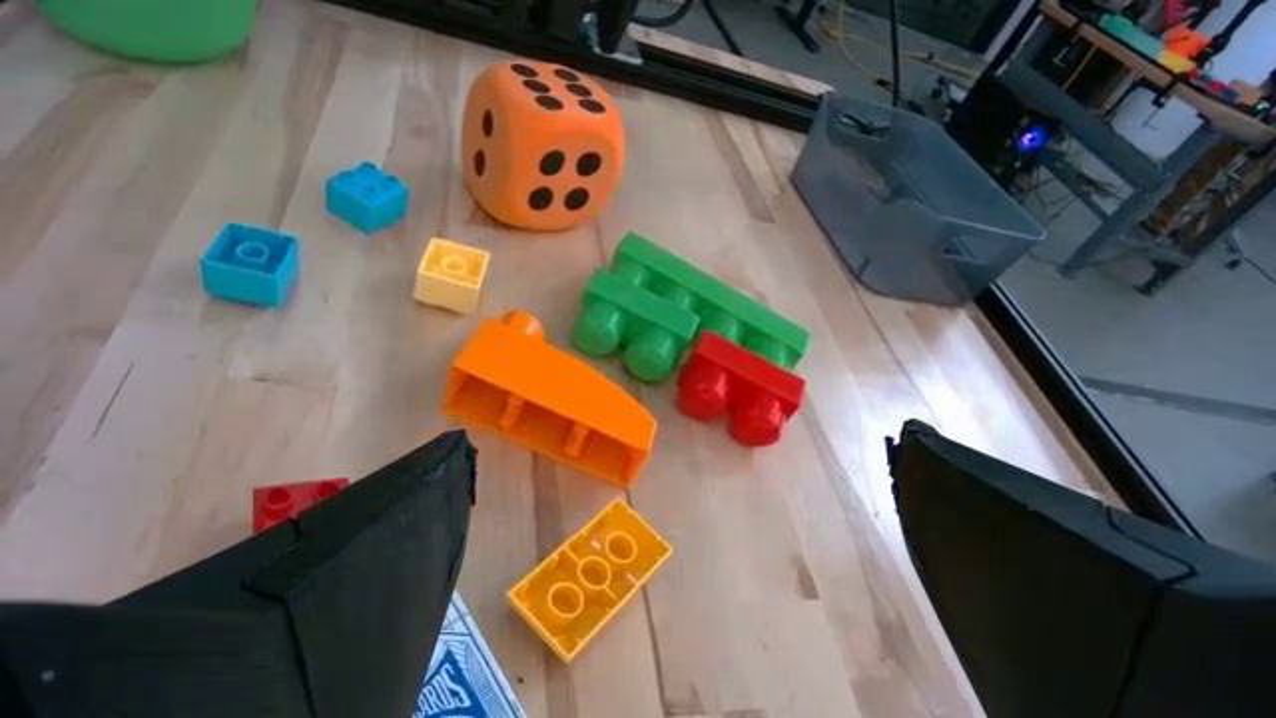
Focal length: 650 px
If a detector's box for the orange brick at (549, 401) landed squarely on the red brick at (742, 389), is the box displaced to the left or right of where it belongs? Right.
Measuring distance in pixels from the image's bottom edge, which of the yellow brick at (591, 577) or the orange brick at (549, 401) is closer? The yellow brick.
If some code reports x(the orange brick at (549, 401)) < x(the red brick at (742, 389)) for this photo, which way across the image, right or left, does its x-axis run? Right.
